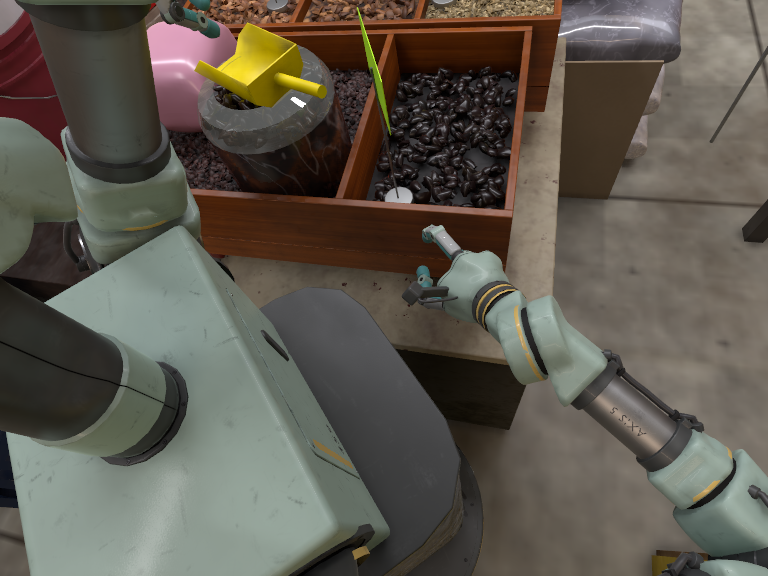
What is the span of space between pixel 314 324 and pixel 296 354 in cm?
4.1

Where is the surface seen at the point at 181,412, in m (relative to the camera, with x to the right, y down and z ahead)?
(-0.132, 0.081, 0.299)

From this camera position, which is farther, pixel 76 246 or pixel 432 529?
pixel 76 246

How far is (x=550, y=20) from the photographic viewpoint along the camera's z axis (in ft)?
2.868

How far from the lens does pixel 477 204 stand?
32.01 inches

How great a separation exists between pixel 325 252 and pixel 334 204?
167 millimetres

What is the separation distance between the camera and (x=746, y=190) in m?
1.776

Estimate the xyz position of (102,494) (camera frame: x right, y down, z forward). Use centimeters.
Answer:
(-17.4, 12.7, 28.4)

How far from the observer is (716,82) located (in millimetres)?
2053

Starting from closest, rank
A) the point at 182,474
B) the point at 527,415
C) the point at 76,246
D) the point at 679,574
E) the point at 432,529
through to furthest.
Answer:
the point at 182,474
the point at 679,574
the point at 432,529
the point at 76,246
the point at 527,415

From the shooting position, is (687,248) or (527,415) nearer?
(527,415)

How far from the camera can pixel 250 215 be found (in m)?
0.840

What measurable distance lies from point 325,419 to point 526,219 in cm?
73.2

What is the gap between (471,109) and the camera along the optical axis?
3.045 feet

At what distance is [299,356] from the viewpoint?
1.737 ft

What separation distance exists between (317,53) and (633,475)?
1456 mm

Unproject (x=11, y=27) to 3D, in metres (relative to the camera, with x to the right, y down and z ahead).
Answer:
(-0.736, -0.514, 0.908)

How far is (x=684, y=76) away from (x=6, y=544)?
329.4 centimetres

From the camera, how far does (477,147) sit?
0.887m

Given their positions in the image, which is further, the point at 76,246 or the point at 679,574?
the point at 76,246

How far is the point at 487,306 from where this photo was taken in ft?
1.673

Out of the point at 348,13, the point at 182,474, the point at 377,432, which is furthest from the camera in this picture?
the point at 348,13

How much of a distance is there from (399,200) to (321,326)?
361 mm
